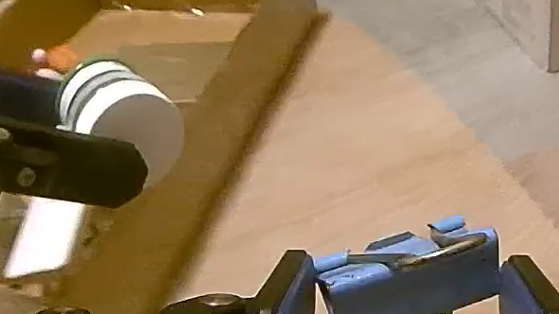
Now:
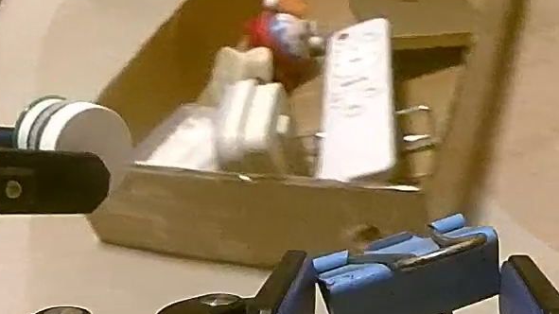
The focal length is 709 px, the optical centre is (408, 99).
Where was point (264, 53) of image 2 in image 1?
hidden
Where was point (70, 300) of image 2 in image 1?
out of view
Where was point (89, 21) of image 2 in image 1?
out of view
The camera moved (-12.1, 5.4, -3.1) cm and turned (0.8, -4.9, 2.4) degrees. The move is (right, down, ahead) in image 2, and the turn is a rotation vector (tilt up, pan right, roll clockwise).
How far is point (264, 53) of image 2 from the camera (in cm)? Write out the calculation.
In image 1: hidden, so can't triangulate
Depth by eye: about 44.0 cm
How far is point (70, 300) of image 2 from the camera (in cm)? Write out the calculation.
In image 1: out of view, so can't triangulate
Depth by eye: about 34.9 cm
